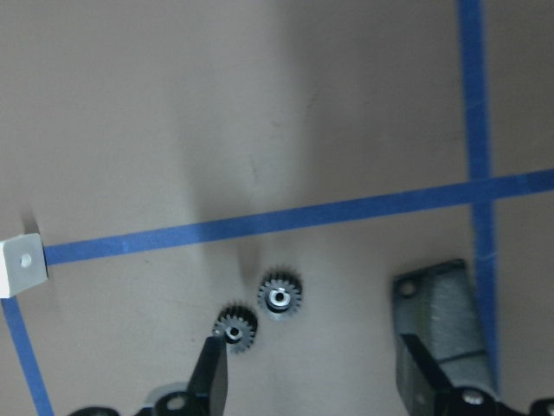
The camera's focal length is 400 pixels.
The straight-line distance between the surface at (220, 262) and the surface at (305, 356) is 66 mm.
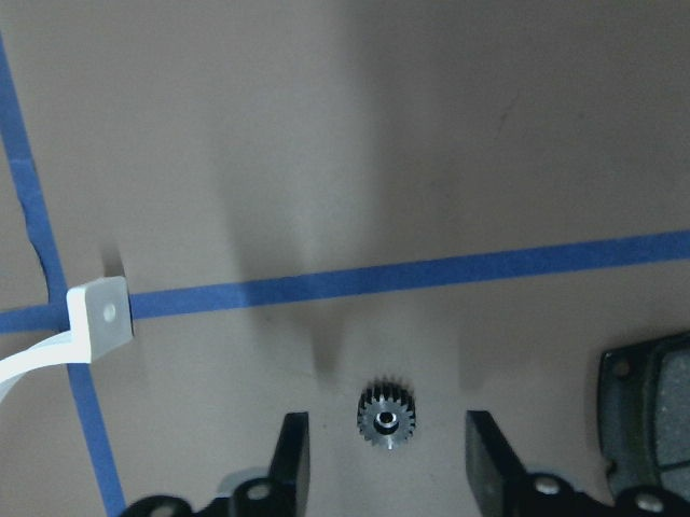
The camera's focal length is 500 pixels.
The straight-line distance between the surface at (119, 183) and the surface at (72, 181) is 17 mm.
